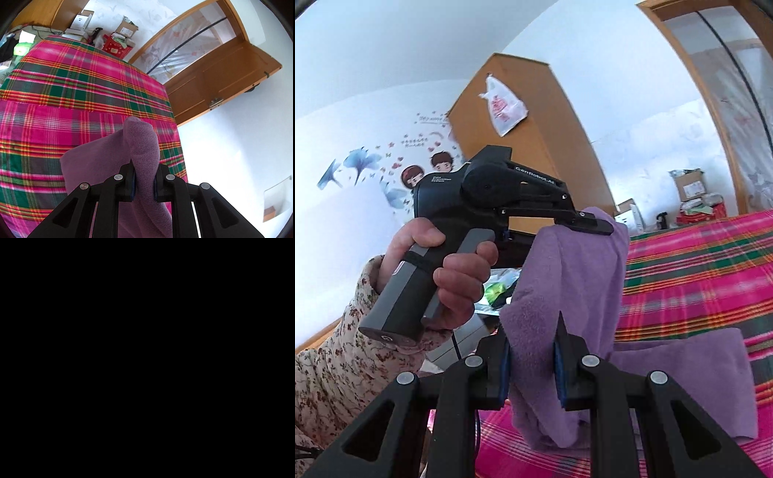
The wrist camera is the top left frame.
depth of the purple fleece cloth at (141, 146) (centimeters)	9.6
camera range to the red bag at (115, 47) (centimeters)	91.6
the red bag at (115, 47)–the purple fleece cloth at (141, 146) distance (centimeters)	118.8
depth to the spot at pixel (82, 167) (centimeters)	16.4
the open wooden door at (220, 78) behind the plaid bedspread at (73, 91) (depth) (centimeters)	77.4
